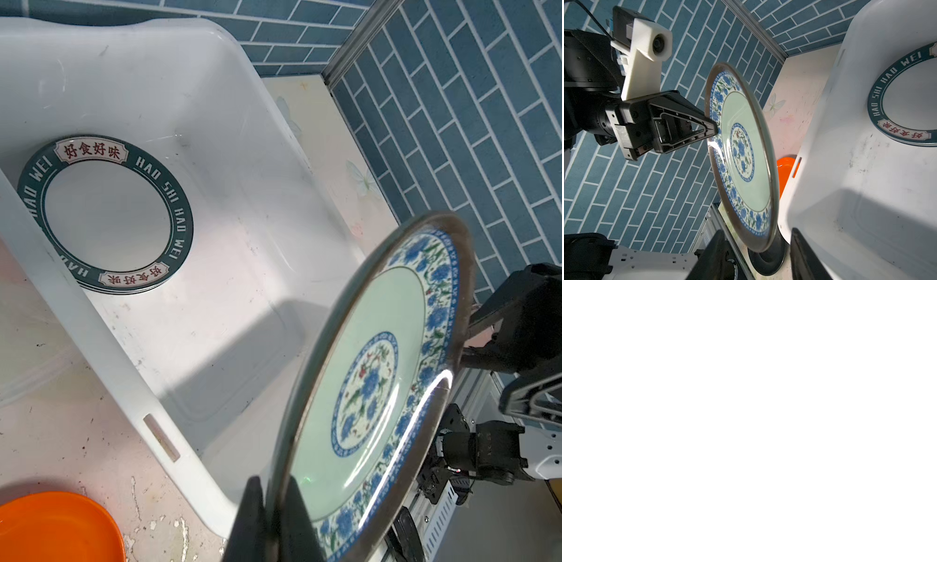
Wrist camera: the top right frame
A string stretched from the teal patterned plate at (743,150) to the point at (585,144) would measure 58 cm.
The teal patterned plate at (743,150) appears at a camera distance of 17 cm.
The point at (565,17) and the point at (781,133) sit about 65 cm from each other.
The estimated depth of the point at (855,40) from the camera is 29 cm.
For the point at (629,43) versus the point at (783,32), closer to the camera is the point at (629,43).
